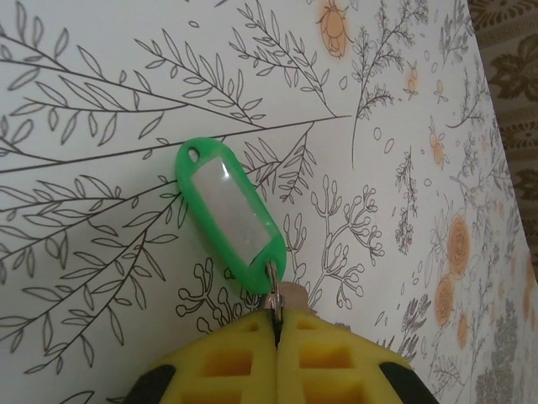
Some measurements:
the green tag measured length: 1.6 inches
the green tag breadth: 0.7 inches
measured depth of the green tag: 3.3 inches
